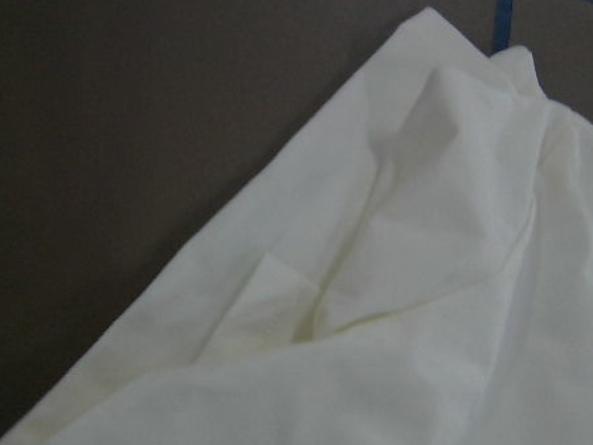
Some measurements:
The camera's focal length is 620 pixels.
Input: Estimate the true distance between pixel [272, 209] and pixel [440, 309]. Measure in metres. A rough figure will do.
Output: 0.08 m
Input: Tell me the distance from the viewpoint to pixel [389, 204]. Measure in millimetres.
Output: 272 mm
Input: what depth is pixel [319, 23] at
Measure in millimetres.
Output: 292 mm
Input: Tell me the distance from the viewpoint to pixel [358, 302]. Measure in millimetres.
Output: 257 mm
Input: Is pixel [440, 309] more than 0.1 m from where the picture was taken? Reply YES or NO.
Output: YES
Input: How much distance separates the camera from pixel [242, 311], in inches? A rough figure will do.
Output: 10 in
